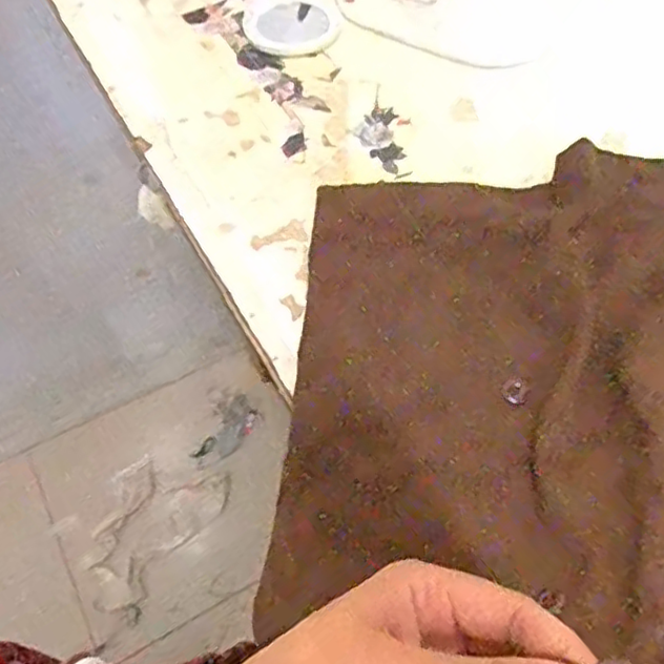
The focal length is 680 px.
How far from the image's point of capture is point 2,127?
0.725 m

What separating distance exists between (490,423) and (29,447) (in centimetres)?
99.6

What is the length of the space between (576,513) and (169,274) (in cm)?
85.5

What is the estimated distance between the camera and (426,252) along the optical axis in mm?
394

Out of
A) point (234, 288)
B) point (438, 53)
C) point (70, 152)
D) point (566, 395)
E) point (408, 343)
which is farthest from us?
point (70, 152)

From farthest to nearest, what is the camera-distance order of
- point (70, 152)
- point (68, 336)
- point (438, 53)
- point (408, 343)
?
1. point (68, 336)
2. point (70, 152)
3. point (438, 53)
4. point (408, 343)

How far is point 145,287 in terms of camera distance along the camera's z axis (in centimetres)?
104.7

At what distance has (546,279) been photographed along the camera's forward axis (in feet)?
1.225

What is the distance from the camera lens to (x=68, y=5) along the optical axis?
1.824 feet

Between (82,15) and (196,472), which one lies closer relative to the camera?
(82,15)

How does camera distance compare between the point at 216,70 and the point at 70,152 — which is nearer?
the point at 216,70

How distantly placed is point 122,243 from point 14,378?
0.282m

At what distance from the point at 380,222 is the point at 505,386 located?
0.130 m

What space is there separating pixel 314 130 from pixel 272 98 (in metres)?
0.046

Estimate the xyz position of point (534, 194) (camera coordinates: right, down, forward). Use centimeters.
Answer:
(12.4, -8.4, 41.3)

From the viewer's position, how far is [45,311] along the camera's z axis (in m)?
0.997

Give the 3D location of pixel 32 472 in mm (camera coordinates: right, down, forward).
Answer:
(-495, 232, 1130)

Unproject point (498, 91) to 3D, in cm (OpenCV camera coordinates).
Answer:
(11.9, -17.2, 48.2)

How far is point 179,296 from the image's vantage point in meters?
1.089

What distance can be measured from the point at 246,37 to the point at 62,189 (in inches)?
16.96

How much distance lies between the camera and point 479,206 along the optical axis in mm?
414

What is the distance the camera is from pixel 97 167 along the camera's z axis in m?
0.856
